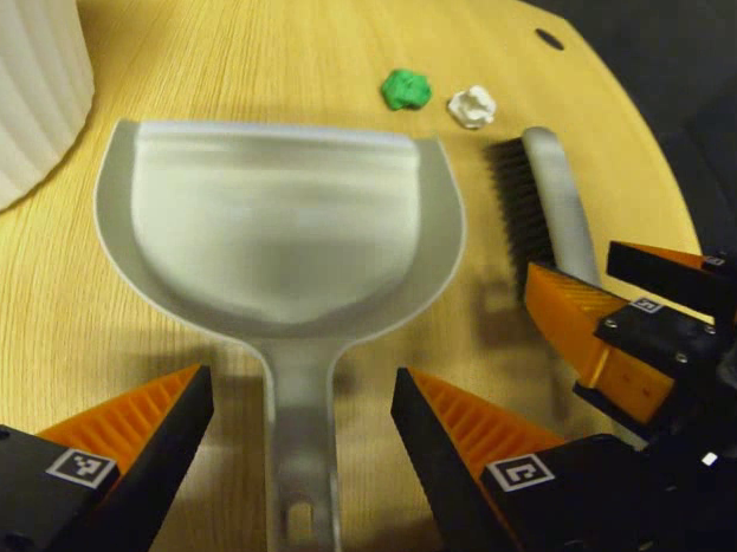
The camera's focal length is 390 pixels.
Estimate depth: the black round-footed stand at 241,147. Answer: not in the image
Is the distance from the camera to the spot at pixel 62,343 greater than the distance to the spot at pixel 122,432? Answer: yes
